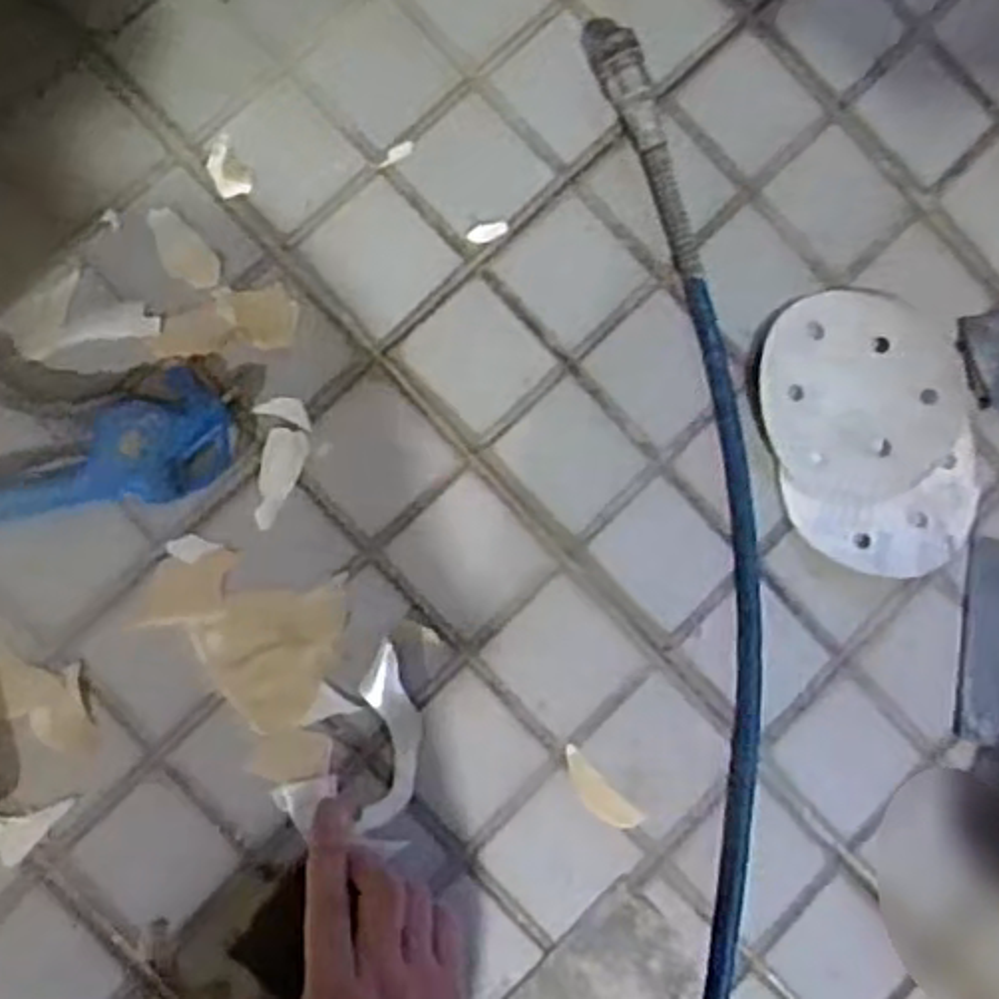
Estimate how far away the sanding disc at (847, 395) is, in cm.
67.2
